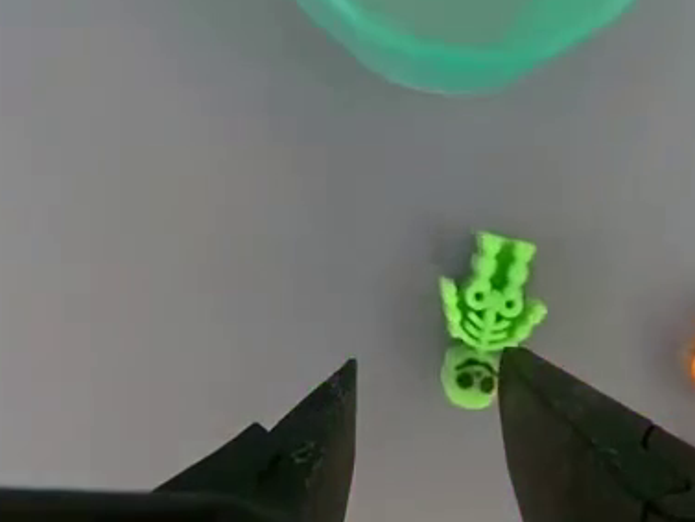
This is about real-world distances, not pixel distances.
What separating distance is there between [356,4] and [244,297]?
0.209 feet

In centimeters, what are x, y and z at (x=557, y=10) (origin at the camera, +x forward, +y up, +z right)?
(11.7, 4.9, 4.1)

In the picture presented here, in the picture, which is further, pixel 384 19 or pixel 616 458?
pixel 384 19

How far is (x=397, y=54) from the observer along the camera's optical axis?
0.119 m

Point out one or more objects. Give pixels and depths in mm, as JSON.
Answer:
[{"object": "green skeleton trinket", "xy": [487, 316], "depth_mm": 115}]

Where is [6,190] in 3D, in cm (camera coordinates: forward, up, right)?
(12.8, 1.5, -7.3)

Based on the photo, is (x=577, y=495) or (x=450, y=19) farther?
(x=450, y=19)

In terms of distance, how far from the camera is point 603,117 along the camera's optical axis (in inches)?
4.69

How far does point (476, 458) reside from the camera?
128mm

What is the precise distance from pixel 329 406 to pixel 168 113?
0.248ft

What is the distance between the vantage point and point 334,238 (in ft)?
0.410

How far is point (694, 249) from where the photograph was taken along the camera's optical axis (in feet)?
0.396

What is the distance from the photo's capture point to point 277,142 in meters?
0.124

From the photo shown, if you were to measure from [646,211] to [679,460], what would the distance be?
0.226ft

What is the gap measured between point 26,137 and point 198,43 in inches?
1.63

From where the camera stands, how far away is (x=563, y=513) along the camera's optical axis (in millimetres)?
77

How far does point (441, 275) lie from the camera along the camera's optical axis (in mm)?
124

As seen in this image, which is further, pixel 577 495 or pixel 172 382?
pixel 172 382
